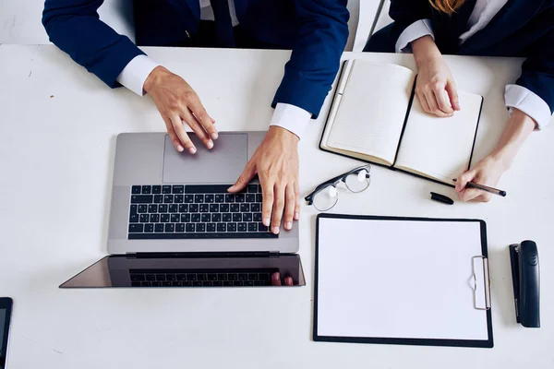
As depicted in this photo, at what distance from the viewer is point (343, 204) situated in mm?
814

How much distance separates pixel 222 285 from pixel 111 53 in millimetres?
584

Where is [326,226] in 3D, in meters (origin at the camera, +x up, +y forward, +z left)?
(-0.09, 0.80, -0.10)

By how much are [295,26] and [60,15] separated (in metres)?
0.60

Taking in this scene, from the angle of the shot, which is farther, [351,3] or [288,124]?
[351,3]

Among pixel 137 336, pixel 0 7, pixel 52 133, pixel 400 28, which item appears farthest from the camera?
pixel 0 7

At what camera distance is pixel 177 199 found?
79cm

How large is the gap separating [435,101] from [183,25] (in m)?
0.71

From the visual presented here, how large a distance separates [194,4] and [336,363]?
922 mm

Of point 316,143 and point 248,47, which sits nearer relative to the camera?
point 316,143

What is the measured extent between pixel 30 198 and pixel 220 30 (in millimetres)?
639

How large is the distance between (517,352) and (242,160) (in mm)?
664

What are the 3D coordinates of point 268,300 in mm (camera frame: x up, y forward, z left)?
(-231, 755, 17)

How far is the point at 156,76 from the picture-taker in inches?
34.3

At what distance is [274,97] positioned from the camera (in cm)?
88

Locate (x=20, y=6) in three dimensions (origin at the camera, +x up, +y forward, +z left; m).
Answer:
(0.72, 1.55, 1.04)

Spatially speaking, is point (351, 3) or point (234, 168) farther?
point (351, 3)

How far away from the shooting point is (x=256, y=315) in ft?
2.44

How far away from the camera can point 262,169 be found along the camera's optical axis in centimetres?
78

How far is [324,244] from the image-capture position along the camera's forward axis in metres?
0.79

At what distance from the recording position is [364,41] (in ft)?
5.91

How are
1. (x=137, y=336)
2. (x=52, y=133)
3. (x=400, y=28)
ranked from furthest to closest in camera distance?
(x=400, y=28)
(x=52, y=133)
(x=137, y=336)

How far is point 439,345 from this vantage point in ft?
2.38
